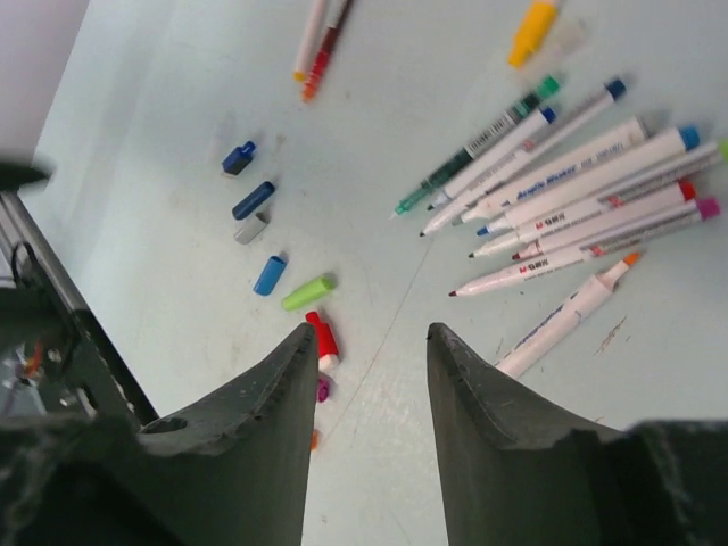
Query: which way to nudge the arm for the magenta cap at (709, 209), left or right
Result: Right.
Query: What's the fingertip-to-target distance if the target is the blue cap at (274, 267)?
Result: About 23.0 cm.
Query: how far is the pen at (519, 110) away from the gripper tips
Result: About 17.9 cm.
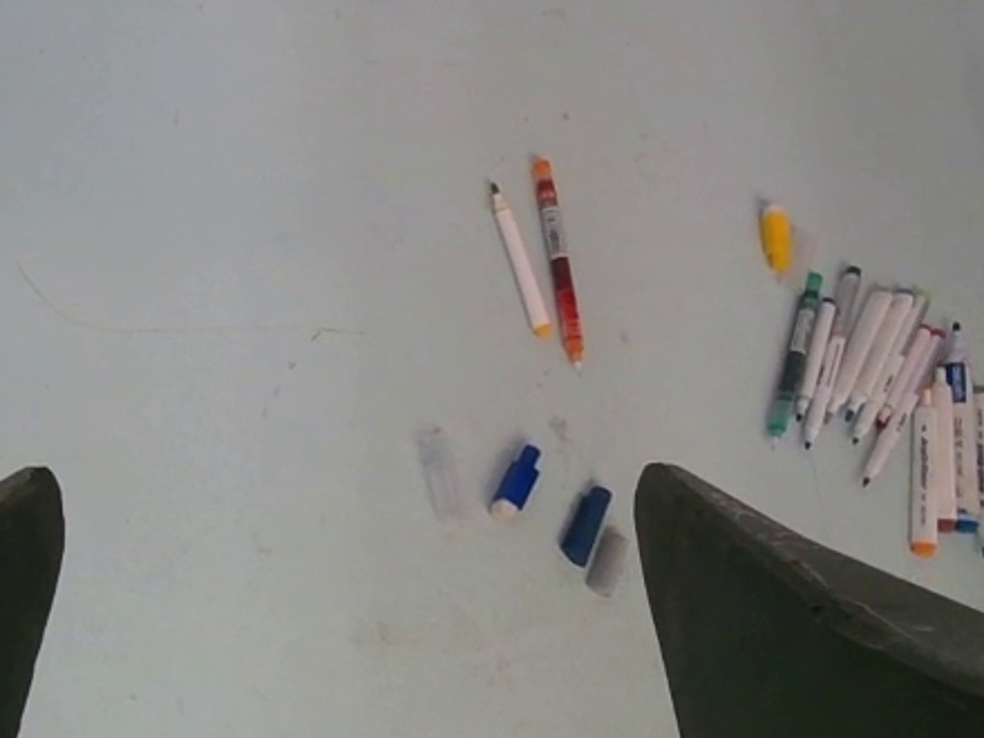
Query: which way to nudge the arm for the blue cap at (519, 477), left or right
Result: Right.
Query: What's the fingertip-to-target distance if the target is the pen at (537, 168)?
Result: About 41.9 cm.
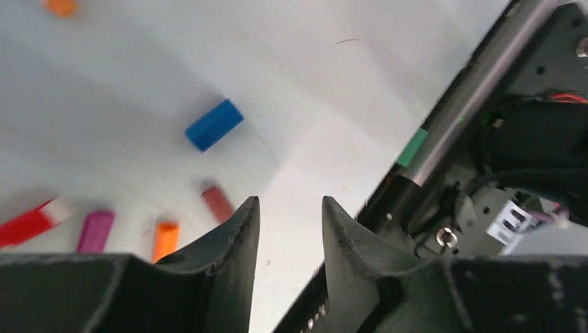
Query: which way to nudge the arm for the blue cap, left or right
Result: Left.
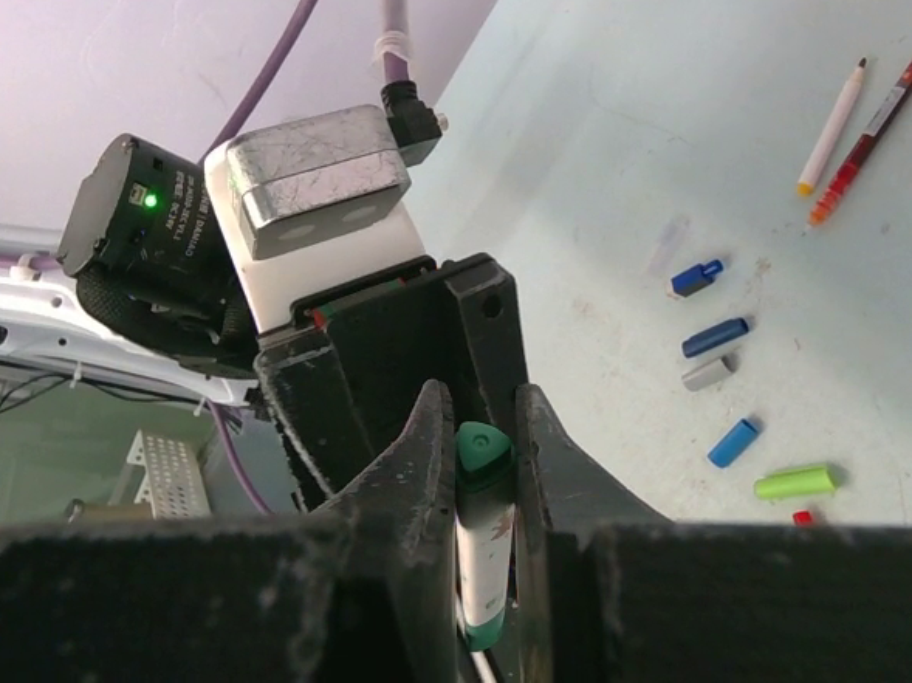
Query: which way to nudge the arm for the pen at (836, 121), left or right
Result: Right.
